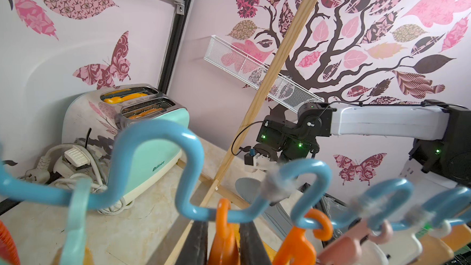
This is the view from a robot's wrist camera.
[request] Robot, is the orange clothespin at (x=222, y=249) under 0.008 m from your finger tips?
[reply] no
